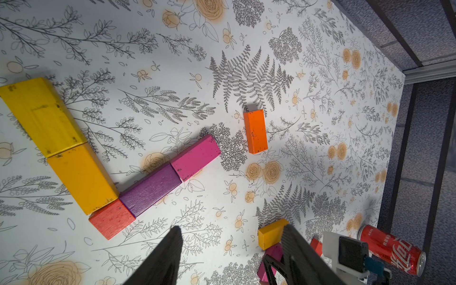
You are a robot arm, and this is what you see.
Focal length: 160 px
<question>How much jaw opening does the purple block located at 157,184 require?</question>
<answer>0.030 m</answer>
<question>I'm wondering whether the magenta block located at 198,154 is less wide than 0.07 m.</question>
<answer>yes</answer>
<question>Which is closest to the camera between the orange block located at 254,118 and the magenta block located at 198,154?</question>
<answer>the magenta block</answer>
<question>How big is the magenta block located at 198,154 along its longest side?</question>
<answer>0.060 m</answer>
<question>Camera-to-purple block located at 157,184 range?</question>
<answer>0.185 m</answer>
<question>Estimate the camera's range to the yellow block located at 78,167.</question>
<answer>0.151 m</answer>
